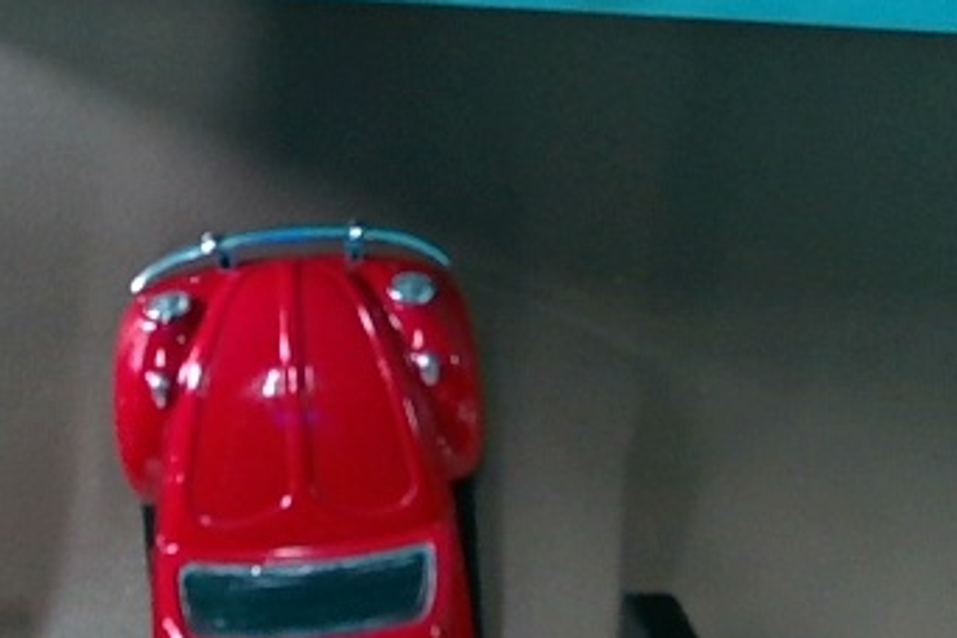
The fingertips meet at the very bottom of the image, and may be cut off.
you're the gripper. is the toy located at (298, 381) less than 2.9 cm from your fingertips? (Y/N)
N.
